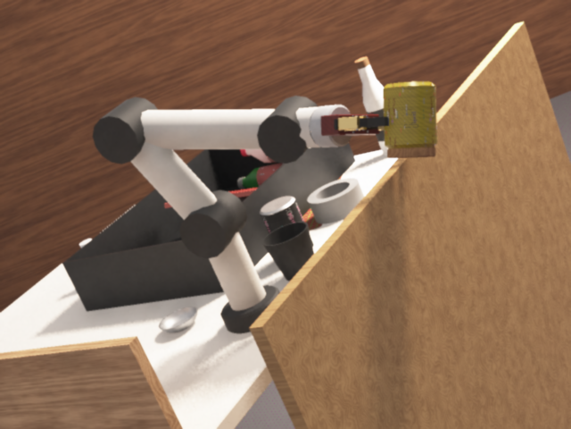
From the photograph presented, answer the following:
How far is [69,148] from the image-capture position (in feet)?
15.407

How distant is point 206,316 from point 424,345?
49.6 cm

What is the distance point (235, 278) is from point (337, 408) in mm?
461

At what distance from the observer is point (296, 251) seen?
6.214 ft

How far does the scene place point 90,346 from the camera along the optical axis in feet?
4.719

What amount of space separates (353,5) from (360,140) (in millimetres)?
609

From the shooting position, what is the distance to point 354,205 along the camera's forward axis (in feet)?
6.980

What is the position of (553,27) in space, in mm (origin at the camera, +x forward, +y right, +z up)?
(4614, 1192, 831)

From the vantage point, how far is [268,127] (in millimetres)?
1694

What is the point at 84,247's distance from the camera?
2.244 meters

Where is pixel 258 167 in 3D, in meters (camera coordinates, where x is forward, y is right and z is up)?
(2.598, -0.068, 0.117)

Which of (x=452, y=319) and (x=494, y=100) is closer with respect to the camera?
(x=452, y=319)

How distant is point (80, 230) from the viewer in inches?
189.67

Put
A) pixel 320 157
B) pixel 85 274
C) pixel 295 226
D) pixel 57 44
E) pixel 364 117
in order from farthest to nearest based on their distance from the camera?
1. pixel 57 44
2. pixel 320 157
3. pixel 85 274
4. pixel 295 226
5. pixel 364 117

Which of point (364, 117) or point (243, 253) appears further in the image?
point (243, 253)

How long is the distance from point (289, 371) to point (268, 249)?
63.0 cm

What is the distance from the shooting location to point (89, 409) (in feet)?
4.904
